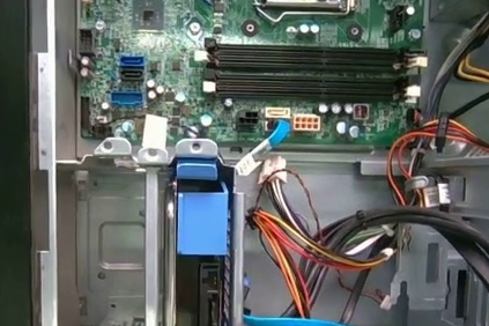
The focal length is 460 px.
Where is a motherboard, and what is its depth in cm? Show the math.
Position in the image: (227, 35)
Edges: (78, 40), (421, 40)
Size in pixels = 421 - 78 = 343 px
True size ≈ 24.5 cm
Distance from the camera = focal length · true size / size in pixels = 460 · 24.5 / 343 = 32.9 cm
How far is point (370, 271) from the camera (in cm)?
35.3
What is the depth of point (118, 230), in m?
0.35
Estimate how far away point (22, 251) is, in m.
0.17
